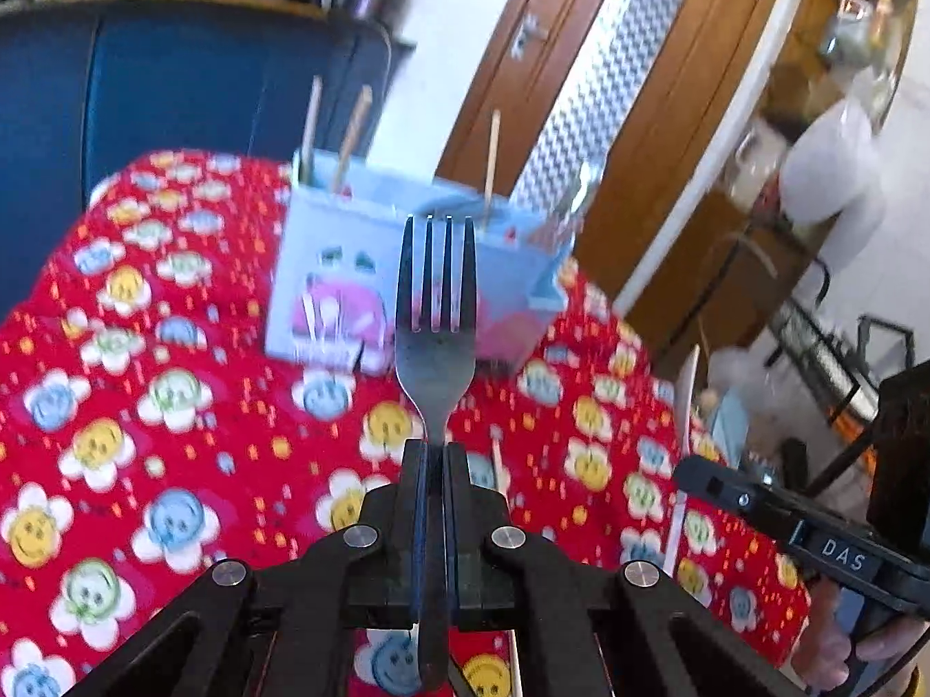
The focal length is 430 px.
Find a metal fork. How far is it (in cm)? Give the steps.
Location: (434, 363)
Edges: (395, 330), (474, 332)
Size in pixels = √((474 - 395)² + (332 - 330)²) = 79 px
Actual size ≈ 2.7 cm
Depth = focal length × actual size / size in pixels = 430 × 2.7 / 79 = 14.7 cm
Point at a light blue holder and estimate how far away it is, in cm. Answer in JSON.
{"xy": [331, 307], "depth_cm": 22.8}
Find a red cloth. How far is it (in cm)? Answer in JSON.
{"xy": [87, 478], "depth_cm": 13.9}
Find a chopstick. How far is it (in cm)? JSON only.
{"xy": [304, 146], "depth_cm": 21.2}
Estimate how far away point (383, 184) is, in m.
0.248
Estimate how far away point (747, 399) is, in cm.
52.6
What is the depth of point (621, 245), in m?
1.517
